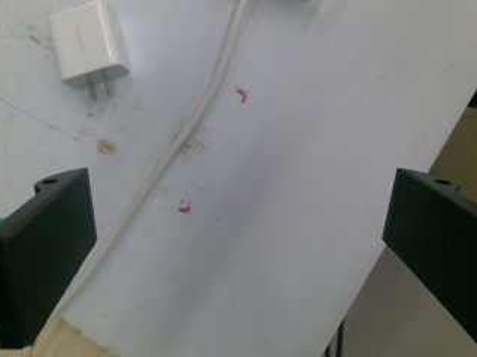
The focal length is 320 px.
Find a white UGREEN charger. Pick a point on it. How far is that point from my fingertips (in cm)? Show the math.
Where the fingertips would meet: pixel (237, 199), depth ≈ 11.4 cm
White UGREEN charger: pixel (93, 58), depth ≈ 22.7 cm
Ahead = object depth - fingertip depth = 22.7 - 11.4 = 11.3 cm
Right of the fingertips ≈ -9.2 cm
Down from the fingertips ≈ -9.2 cm
Distance = sqrt(ahead^2 + right^2 + down^2) = sqrt(11.3^2 + (-9.2)^2 + (-9.2)^2) = 17.2 cm
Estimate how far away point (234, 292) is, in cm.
25.0
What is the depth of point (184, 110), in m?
0.250
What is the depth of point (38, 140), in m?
0.262
